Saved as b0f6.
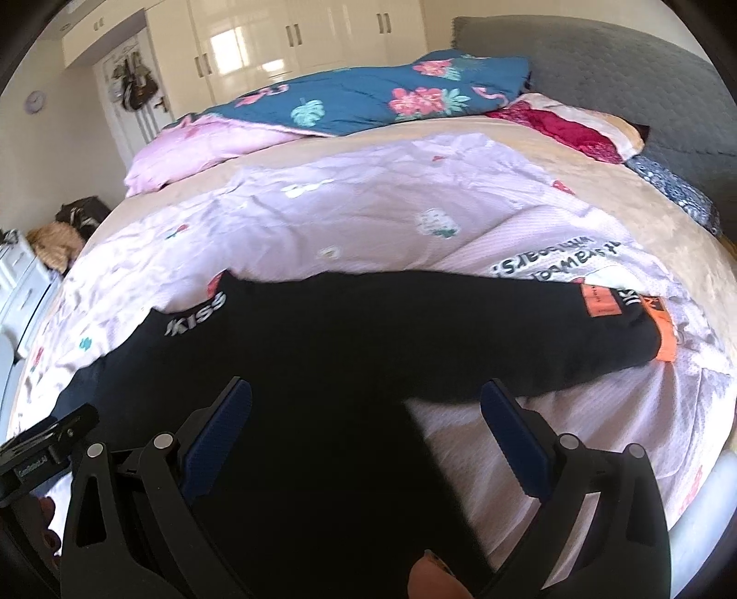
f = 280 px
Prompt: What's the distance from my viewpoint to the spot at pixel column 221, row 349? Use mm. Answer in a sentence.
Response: The depth is 257 millimeters.

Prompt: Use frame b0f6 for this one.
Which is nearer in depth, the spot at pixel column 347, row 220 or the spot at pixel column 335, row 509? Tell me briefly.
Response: the spot at pixel column 335, row 509

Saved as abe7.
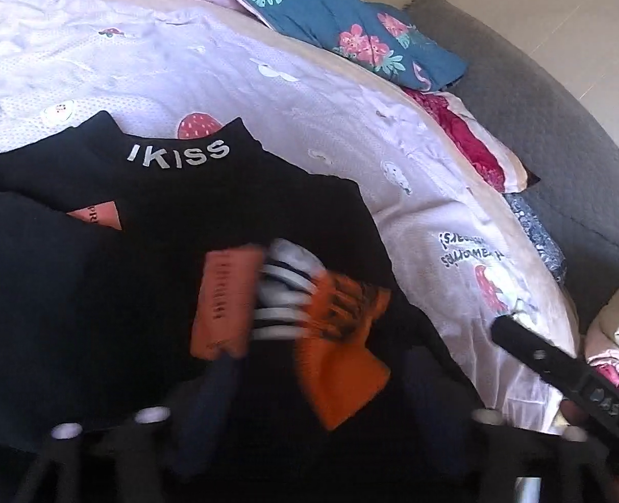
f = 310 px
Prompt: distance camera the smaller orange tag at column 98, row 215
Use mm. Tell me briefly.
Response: 170 millimeters, roughly.

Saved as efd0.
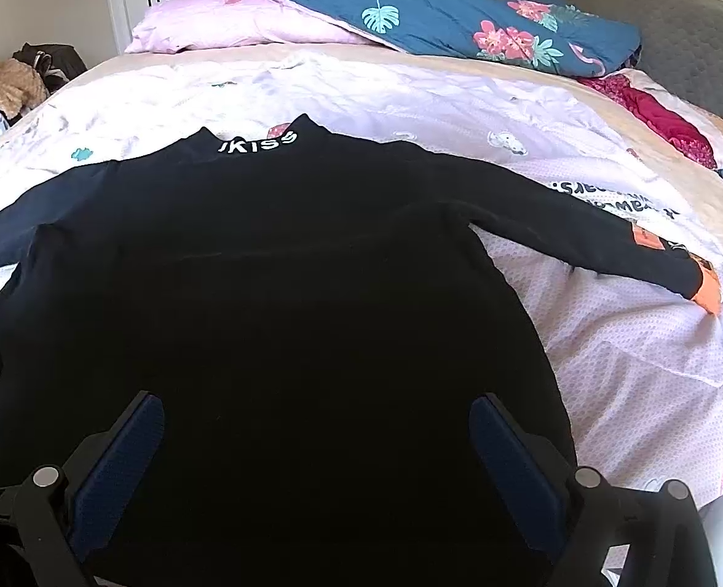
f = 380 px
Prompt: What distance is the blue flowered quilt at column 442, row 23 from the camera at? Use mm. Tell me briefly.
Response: 872 millimeters, roughly.

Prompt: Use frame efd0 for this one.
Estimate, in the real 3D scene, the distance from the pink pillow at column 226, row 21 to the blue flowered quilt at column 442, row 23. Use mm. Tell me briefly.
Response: About 697 millimeters, straight-line.

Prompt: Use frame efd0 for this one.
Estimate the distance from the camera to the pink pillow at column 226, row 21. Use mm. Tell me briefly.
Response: 952 millimeters, roughly.

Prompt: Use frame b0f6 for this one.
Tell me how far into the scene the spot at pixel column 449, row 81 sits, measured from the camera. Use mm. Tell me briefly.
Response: Around 764 millimeters.

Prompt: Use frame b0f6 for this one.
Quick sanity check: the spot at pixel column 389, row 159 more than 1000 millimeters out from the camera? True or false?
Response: false

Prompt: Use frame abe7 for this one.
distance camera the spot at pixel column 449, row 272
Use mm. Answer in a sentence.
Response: It's roughly 389 millimeters from the lens.

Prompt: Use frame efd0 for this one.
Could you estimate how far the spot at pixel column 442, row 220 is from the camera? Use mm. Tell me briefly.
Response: About 304 millimeters from the camera.

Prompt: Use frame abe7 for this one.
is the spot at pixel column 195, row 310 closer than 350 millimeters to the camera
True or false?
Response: true

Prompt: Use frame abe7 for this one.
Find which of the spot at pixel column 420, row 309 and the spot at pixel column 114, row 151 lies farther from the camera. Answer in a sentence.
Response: That would be the spot at pixel column 420, row 309.

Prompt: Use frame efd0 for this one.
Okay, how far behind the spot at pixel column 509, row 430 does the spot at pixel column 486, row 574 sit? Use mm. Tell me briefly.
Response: Something like 37 millimeters.

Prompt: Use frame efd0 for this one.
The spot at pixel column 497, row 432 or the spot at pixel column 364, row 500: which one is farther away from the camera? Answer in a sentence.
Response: The spot at pixel column 364, row 500 is deeper.

